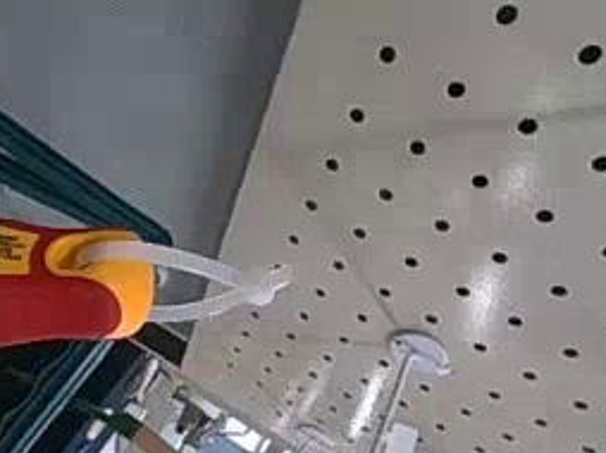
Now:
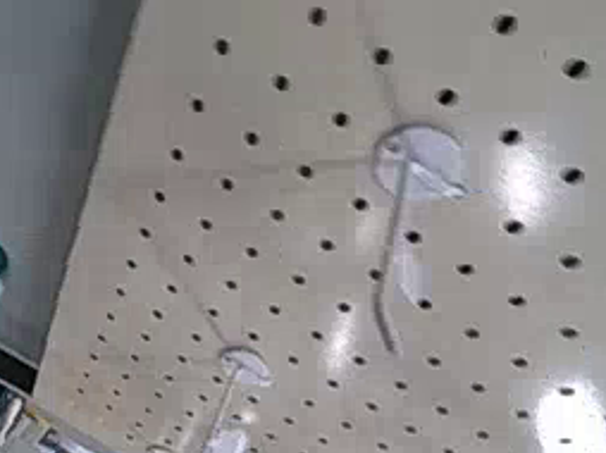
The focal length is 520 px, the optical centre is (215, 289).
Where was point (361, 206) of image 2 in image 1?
[604, 166]
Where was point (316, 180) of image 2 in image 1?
[541, 136]
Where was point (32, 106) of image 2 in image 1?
[187, 72]
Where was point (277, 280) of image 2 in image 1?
[471, 257]
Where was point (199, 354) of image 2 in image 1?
[364, 335]
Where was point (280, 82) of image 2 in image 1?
[506, 13]
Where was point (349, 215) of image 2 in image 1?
[583, 178]
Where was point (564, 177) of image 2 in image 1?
out of view
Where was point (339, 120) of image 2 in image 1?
[589, 55]
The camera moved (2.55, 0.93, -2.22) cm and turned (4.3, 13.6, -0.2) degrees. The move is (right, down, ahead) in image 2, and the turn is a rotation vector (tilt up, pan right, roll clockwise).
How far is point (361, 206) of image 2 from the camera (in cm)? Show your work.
In image 1: (604, 166)
Lens distortion: small
With the camera's turn undone = (604, 166) rotated by (-4.3, -13.6, 0.2) degrees = (435, 221)
Shift in x = 435 - 361 = 74 px
Pixels from centre = 435 - 215 = 220 px
Depth = (focal length × move right - pixels from centre × move ahead) / shift = (520 × 2.55 - 220 × (-2.22)) / 74 = (1326 - (-488.4)) / 74 = 1814.4 / 74 = 24.5 cm
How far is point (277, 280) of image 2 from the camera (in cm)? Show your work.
In image 1: (471, 257)
Lens distortion: small
With the camera's turn undone = (471, 257) rotated by (-4.3, -13.6, 0.2) degrees = (331, 298)
Shift in x = 331 - 277 = 54 px
Pixels from centre = 331 - 215 = 116 px
Depth = (focal length × move right - pixels from centre × move ahead) / shift = (520 × 2.55 - 116 × (-2.22)) / 54 = (1326 - (-257.52)) / 54 = 1583.52 / 54 = 29.3 cm
